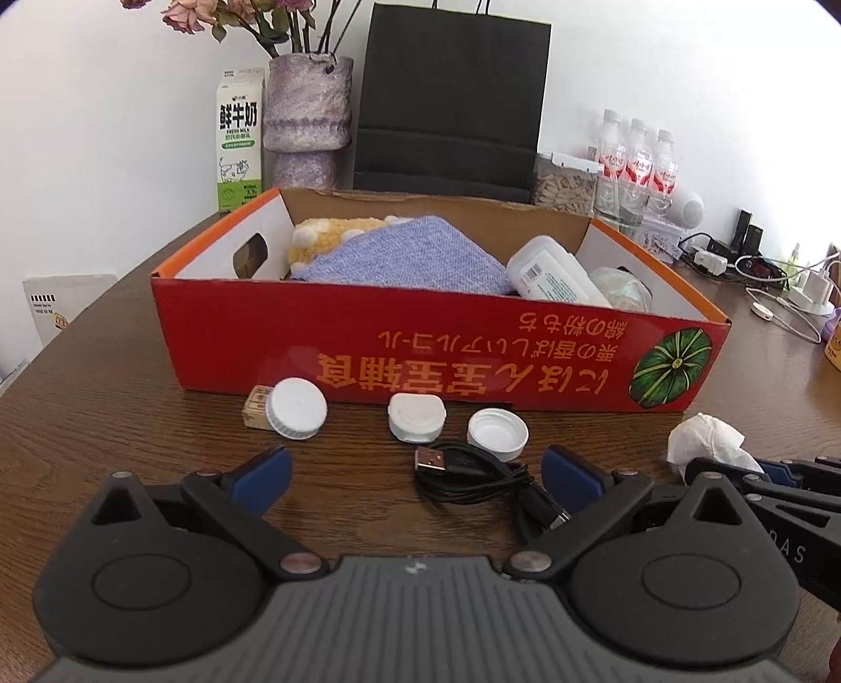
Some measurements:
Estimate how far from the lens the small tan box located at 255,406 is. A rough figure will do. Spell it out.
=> Seven inches
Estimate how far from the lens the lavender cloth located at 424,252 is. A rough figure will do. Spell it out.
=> Eleven inches
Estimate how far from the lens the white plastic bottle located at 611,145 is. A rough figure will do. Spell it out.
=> Twenty-one inches
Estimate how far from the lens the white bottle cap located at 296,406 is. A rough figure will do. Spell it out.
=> Seven inches
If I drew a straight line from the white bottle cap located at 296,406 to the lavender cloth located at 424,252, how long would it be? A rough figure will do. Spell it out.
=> Six inches
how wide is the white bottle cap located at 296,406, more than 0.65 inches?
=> Yes
